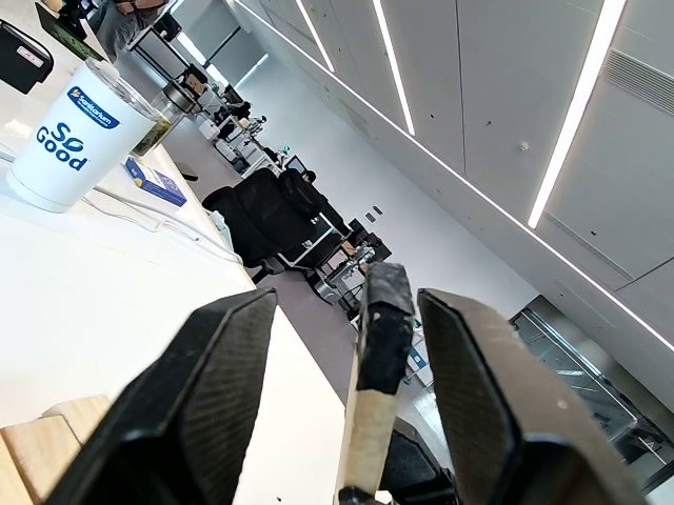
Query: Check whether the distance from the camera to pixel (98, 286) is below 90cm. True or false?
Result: true
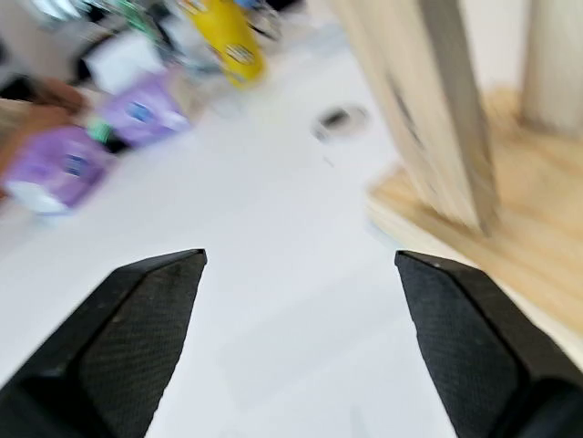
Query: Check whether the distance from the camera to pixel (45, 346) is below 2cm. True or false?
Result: false
